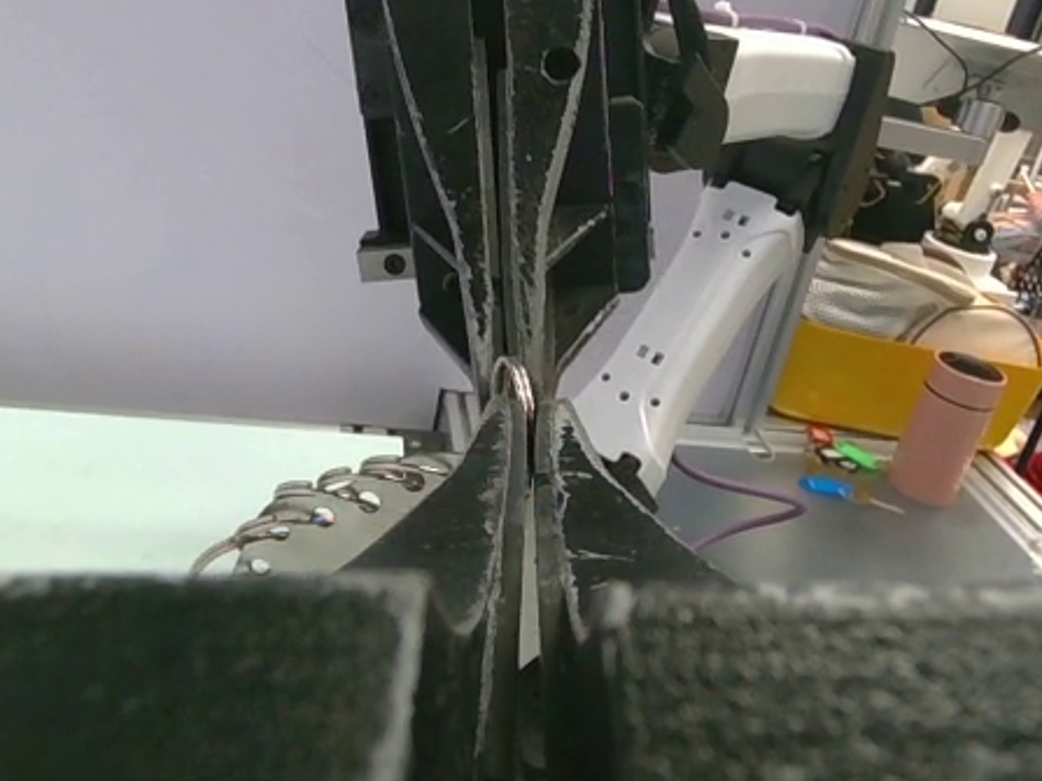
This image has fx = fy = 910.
How far from the camera would you say the pink cylinder is? Answer: Roughly 80.8 cm.
The pink cylinder — real length? Answer: I'd put the pink cylinder at 14.4 cm.
